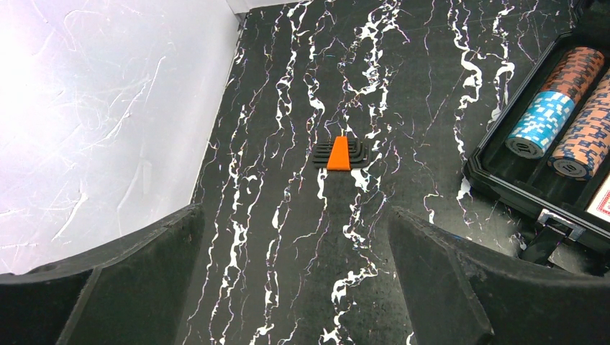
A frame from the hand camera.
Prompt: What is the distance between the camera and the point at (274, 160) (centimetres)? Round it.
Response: 47

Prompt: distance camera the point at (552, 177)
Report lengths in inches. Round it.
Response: 13

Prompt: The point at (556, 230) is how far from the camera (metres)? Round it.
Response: 0.30

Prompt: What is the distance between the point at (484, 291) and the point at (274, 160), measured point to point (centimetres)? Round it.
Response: 41

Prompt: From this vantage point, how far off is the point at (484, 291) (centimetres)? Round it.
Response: 7

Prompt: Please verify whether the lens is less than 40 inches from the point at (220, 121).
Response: Yes.

